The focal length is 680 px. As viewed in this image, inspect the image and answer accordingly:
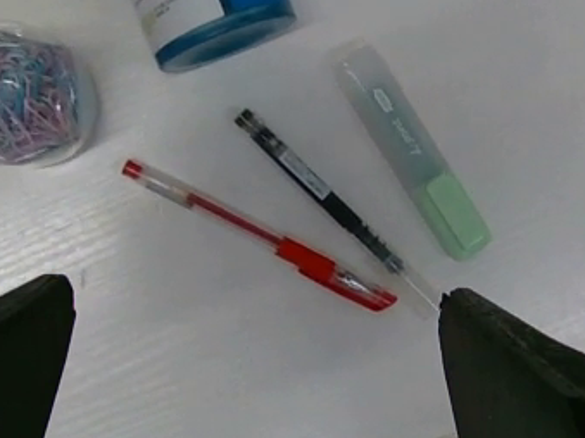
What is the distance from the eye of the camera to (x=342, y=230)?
0.343 m

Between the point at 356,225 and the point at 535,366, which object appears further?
the point at 356,225

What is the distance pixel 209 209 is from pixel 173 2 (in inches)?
3.98

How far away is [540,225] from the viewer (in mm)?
360

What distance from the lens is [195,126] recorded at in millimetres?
329

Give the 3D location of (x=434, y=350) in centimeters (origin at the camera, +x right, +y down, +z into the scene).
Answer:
(7.4, 6.9, 35.4)

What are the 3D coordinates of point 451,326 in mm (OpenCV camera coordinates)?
(32, 22, 139)

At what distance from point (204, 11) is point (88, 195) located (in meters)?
0.110

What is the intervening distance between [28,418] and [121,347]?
0.681ft

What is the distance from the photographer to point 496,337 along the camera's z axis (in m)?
0.112

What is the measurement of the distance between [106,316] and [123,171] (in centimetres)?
7.1

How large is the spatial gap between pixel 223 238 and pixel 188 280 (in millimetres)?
26

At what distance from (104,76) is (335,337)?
0.172 m

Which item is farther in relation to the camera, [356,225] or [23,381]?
[356,225]

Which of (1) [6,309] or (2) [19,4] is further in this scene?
(2) [19,4]

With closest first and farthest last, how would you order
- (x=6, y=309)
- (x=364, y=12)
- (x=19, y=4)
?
(x=6, y=309) → (x=19, y=4) → (x=364, y=12)

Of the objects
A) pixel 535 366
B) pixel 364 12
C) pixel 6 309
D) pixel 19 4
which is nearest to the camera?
pixel 535 366

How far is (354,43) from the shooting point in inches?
13.36

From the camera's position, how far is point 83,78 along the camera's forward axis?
0.296m

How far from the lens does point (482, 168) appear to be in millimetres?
353

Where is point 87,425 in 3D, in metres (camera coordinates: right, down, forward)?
(-0.101, 0.101, 0.329)

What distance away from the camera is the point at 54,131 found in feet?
0.934

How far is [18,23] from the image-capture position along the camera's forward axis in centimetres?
31.4
